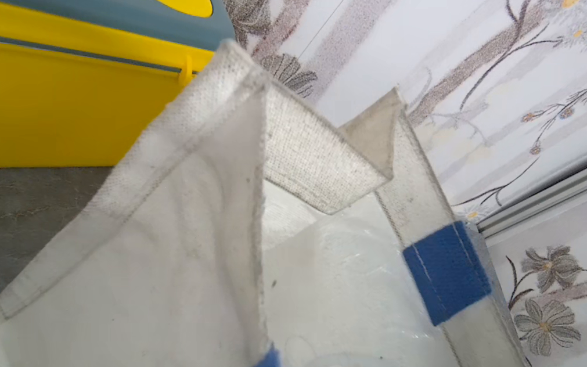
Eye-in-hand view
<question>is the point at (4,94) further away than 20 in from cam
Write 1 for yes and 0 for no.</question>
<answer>0</answer>
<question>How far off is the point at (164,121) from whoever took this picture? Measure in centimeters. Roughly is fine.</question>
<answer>Maybe 12 cm.</answer>
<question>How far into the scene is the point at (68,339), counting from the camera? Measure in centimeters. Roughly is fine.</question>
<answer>Estimated at 16 cm.</answer>
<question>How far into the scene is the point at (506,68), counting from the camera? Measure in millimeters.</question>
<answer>Around 556 mm.</answer>
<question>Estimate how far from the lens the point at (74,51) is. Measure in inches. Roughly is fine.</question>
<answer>I'd say 8 in.</answer>
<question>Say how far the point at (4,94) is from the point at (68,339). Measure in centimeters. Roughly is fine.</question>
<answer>I get 14 cm.</answer>
